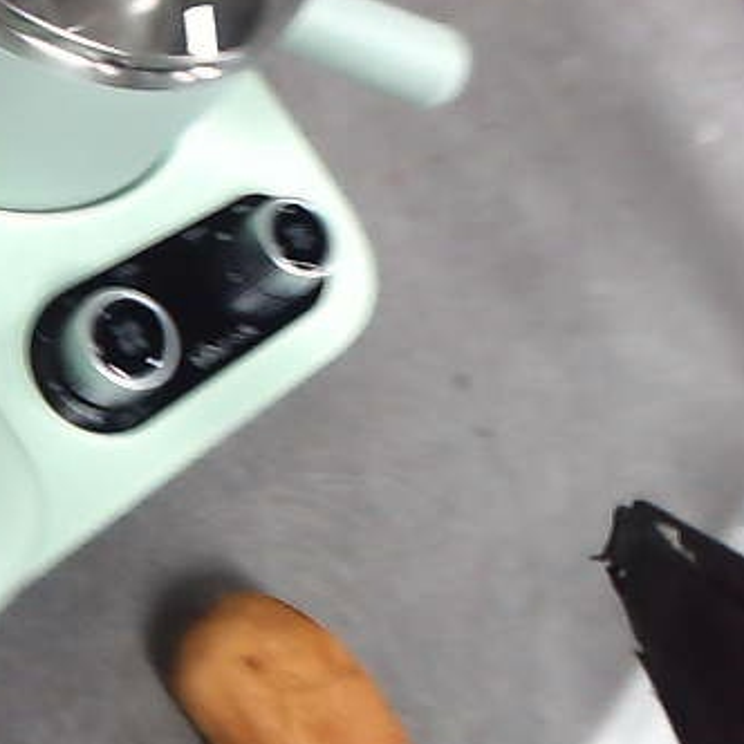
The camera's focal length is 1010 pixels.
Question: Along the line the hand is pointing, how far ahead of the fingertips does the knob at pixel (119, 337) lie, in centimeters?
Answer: About 18.5 cm.

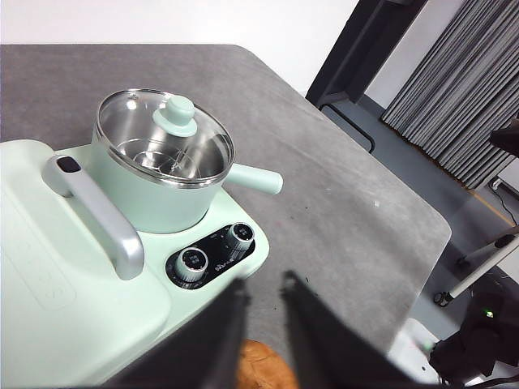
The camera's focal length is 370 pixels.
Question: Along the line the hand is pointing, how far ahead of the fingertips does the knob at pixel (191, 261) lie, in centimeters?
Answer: About 24.5 cm.

